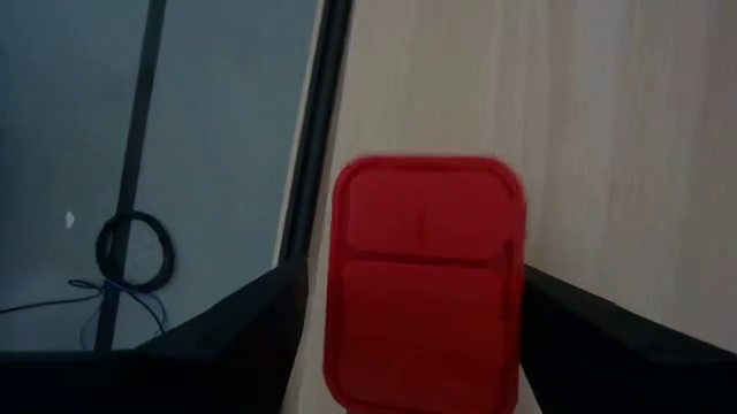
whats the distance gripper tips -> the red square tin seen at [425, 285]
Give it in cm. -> 2.6cm
